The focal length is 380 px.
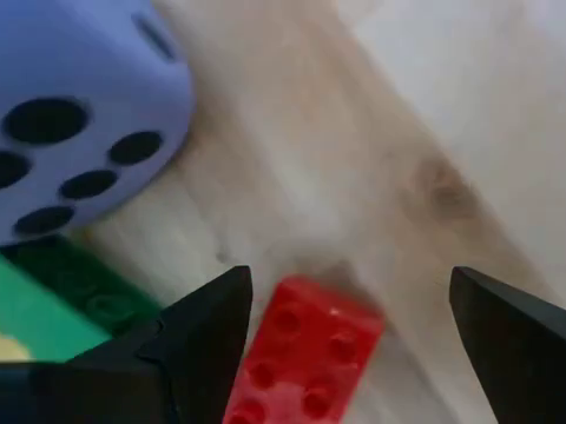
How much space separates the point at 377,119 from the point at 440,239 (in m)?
0.04

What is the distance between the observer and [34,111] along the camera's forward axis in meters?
0.08

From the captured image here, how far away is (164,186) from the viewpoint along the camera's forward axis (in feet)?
0.47

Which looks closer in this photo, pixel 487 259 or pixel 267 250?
pixel 487 259

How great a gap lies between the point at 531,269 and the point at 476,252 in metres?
0.01

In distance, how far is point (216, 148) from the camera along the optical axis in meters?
0.14

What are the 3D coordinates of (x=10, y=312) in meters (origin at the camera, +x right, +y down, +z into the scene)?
(-0.081, 0.030, 0.121)

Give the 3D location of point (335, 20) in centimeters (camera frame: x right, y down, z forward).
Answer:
(1.7, -6.2, 12.3)

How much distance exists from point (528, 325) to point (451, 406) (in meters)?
0.06

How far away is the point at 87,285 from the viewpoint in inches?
5.09

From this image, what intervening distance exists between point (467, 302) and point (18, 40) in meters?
0.11

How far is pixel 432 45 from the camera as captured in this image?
0.11 metres

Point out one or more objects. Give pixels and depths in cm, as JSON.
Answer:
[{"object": "red block", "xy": [301, 352], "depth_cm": 10.3}, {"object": "green block", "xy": [24, 299], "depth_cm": 11.9}]

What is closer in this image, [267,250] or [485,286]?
[485,286]

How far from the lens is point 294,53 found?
127mm

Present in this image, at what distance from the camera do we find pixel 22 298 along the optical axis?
0.12 meters

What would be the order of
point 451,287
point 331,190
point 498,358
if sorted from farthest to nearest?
1. point 331,190
2. point 451,287
3. point 498,358

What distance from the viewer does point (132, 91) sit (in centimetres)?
9.6
